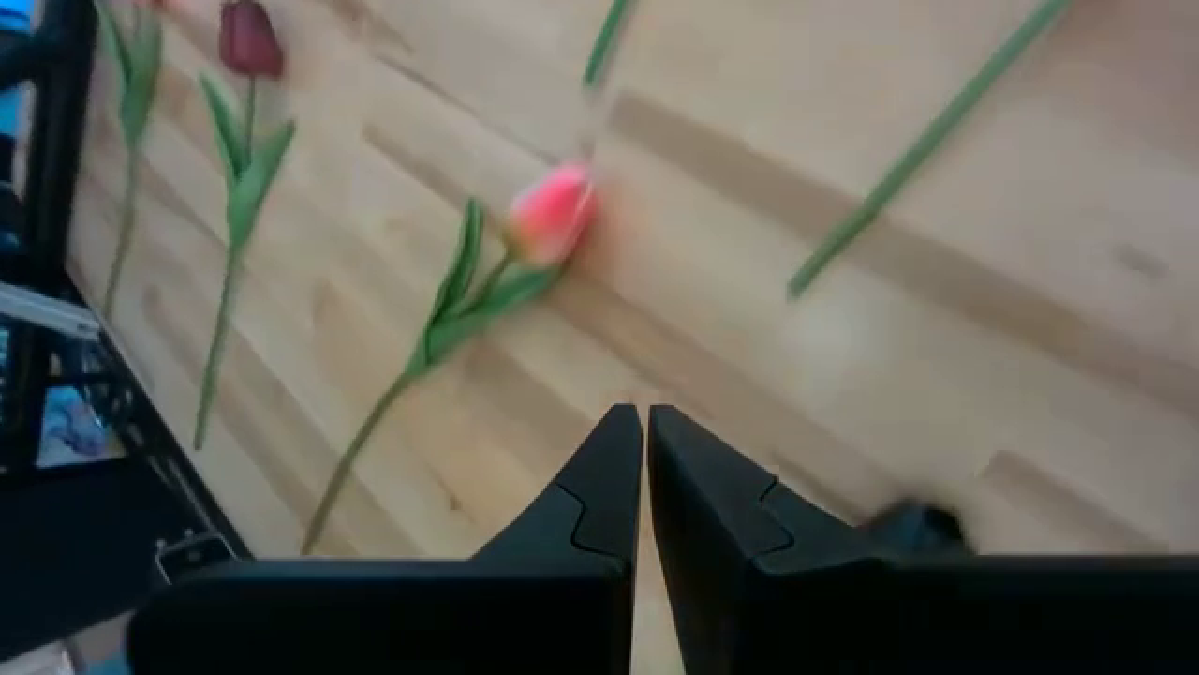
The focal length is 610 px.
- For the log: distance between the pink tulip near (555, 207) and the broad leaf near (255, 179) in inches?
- 10.9 in
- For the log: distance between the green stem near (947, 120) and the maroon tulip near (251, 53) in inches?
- 15.2 in
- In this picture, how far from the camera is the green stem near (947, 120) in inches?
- 7.3 in
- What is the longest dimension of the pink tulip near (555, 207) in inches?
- 1.7 in
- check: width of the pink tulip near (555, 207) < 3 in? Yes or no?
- yes
